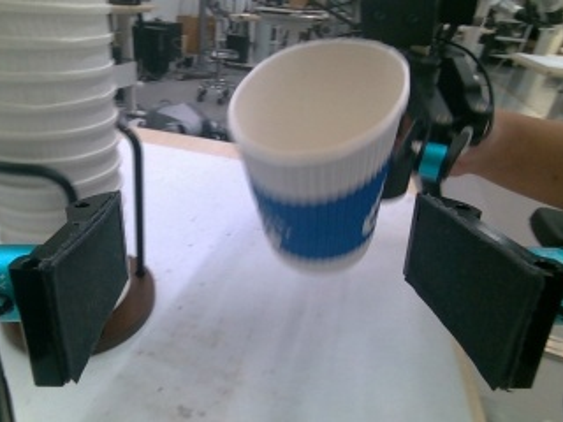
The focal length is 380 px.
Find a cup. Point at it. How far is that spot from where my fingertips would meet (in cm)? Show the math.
Where the fingertips would meet: at (265, 236), depth ≈ 11.4 cm
Cup: at (319, 101), depth ≈ 16.2 cm
Forward = object depth - fingertip depth = 16.2 - 11.4 = 4.8 cm
Right of the fingertips ≈ 2.7 cm
Down from the fingertips ≈ -5.4 cm
Total distance = √(forward² + right² + down²) = √(4.8² + 2.7² + (-5.4)²) = 7.7 cm
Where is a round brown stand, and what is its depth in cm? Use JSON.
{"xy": [129, 315], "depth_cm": 26.4}
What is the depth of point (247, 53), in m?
4.309
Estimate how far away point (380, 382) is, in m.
0.244
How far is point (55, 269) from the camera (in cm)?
6.8
